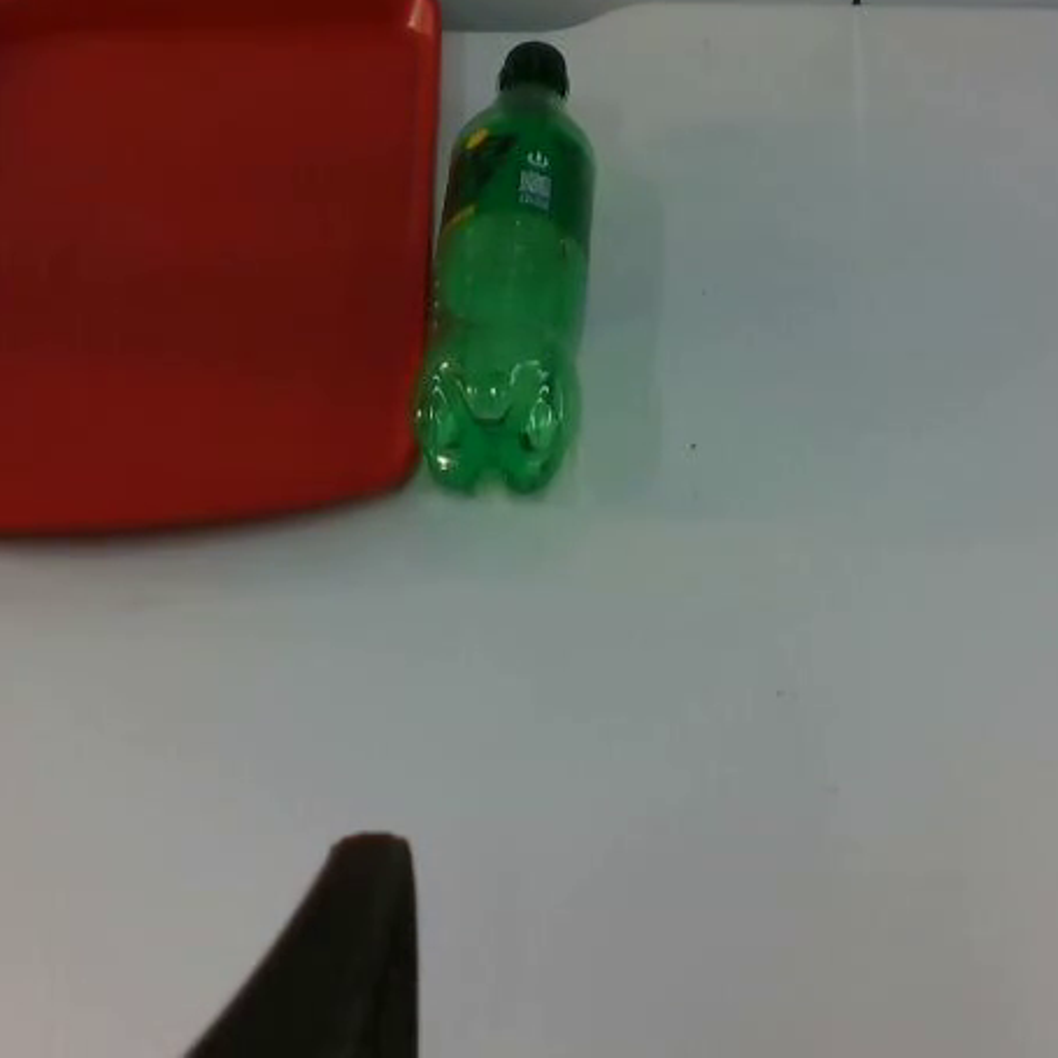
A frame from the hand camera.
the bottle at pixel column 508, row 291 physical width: 5.8 centimetres
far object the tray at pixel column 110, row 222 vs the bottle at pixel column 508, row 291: the tray
